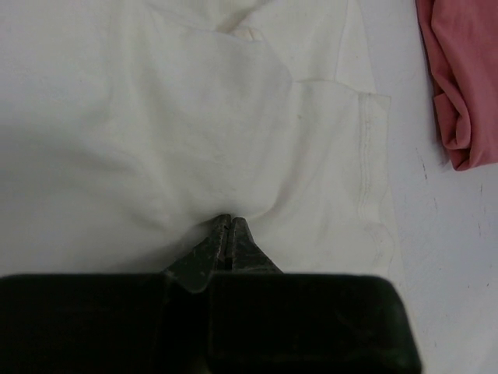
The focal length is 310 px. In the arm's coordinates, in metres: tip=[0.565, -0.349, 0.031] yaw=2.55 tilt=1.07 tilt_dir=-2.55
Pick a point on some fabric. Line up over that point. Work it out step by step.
Fabric: at (459, 27)
Spot straight below the gripper: (227, 224)
Offset right in the image ≈ 0.204 m
Offset up in the image ≈ 0.157 m
Image right, in the arm's axes = (cos(yaw), sin(yaw)) = (cos(2.55), sin(2.55)) = (-0.830, 0.558)
Image up, in the arm's axes = (-sin(yaw), cos(yaw)) = (-0.558, -0.830)
Move = offset right × image right + offset up × image up = 0.204 × (-0.830, 0.558) + 0.157 × (-0.558, -0.830) = (-0.257, -0.016) m
Goal = tip + move = (0.565, -0.349) + (-0.257, -0.016) = (0.308, -0.365) m
Distance to move = √((-0.257)² + (-0.016)²) = 0.257 m
Lined up to begin with (within 0.02 m)? 0.257 ≥ 0.02, so no
